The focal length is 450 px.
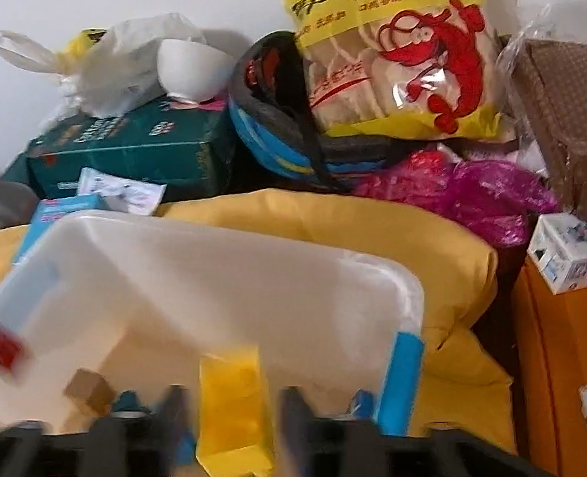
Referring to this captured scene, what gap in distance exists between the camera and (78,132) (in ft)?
1.791

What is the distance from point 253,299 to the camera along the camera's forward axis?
12.64 inches

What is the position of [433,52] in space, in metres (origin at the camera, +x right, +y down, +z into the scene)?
(0.135, -0.177, 0.390)

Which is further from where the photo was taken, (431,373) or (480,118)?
(480,118)

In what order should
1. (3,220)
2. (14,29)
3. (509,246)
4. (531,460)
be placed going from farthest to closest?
(3,220)
(14,29)
(509,246)
(531,460)

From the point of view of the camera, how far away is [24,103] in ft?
2.259

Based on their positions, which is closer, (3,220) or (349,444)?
(349,444)

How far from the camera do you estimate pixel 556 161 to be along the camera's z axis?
0.296 meters

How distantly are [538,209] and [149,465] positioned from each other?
0.432 m

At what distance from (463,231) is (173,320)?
0.258 meters

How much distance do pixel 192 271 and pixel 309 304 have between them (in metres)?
0.090

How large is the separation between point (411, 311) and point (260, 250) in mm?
104

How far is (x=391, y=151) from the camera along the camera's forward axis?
0.462m

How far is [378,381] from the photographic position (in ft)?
1.030

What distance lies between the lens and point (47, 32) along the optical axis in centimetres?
59.0

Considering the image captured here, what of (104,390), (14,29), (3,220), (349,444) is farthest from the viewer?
(3,220)

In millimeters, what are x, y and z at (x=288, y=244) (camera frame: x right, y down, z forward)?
(-3, 4, 284)

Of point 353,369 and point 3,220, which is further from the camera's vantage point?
point 3,220

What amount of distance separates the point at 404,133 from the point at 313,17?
17.3 centimetres

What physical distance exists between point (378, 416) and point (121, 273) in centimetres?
24.8

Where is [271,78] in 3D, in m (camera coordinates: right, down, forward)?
(-0.022, -0.186, 0.501)

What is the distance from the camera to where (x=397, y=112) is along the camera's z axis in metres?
0.428

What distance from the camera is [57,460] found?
7.1 cm
